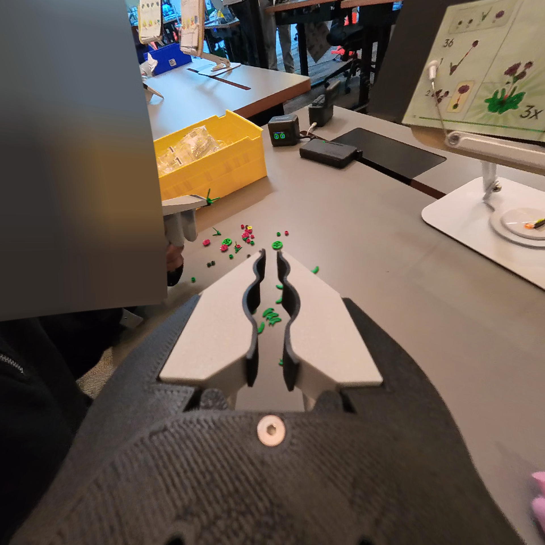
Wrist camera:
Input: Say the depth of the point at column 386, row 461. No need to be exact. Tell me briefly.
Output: Estimated at 0.05 metres.
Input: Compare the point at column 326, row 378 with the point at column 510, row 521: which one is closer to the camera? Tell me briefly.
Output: The point at column 326, row 378 is the nearer one.
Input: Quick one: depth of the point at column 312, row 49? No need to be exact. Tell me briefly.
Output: Roughly 2.82 metres.
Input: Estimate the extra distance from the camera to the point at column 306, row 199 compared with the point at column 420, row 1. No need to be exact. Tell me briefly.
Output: The point at column 306, row 199 is farther by 0.21 metres.
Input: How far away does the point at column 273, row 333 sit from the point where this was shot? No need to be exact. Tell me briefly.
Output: I'd say 0.31 metres.
